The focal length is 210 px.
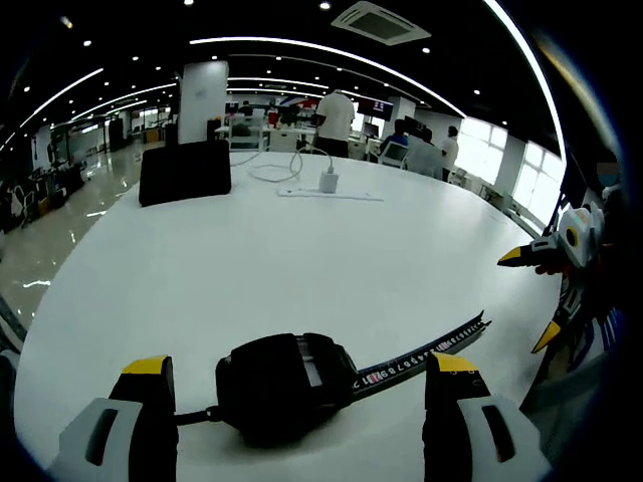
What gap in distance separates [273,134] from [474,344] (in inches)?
126.30

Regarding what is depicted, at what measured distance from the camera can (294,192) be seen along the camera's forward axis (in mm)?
490

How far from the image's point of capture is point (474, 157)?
145.96 inches

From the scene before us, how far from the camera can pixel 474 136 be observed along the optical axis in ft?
11.66

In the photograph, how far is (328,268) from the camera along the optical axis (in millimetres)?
284

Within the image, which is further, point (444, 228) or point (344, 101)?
point (344, 101)

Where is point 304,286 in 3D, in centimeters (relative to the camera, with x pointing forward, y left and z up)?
(25.1, 0.7, -3.9)

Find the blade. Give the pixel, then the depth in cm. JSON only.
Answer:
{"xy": [422, 353], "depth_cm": 18.5}

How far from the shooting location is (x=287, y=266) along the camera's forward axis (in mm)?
275

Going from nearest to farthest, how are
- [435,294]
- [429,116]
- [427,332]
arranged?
[427,332] → [435,294] → [429,116]

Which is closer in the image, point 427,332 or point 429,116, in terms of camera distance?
point 427,332

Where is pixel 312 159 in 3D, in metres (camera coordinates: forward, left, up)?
(0.842, -0.010, 0.400)

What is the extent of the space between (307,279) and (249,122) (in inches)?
113.66

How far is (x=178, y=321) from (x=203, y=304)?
0.04 metres

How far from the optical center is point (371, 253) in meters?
0.33

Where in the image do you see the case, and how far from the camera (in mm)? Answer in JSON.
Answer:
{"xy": [286, 386], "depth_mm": 86}

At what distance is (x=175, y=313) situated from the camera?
18.5cm

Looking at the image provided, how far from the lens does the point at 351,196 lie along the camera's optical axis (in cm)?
52.9

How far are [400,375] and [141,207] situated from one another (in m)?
0.54
